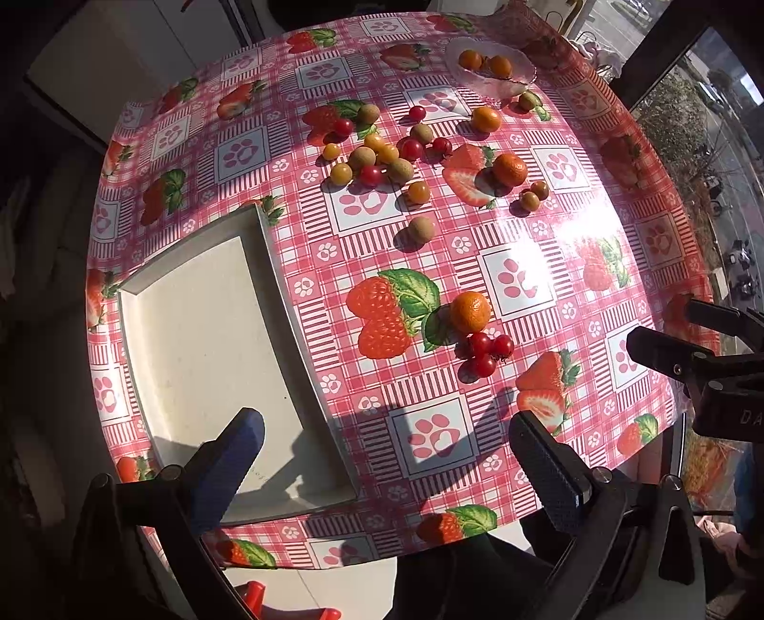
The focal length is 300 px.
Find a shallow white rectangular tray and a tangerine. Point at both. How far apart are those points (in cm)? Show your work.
Shallow white rectangular tray: pixel (213, 338), depth ≈ 26.9 cm
Tangerine: pixel (471, 308), depth ≈ 23.9 cm
Difference in the image plane ≈ 25.1 cm
Depth difference = 26.9 − 23.9 = 3.0 cm
Distance = √(difference in the image plane² + depth difference²) = √(25.1² + 3.0²) = 25.3 cm
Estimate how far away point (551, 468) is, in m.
0.076
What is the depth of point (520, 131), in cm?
29.0
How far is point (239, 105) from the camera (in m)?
0.300
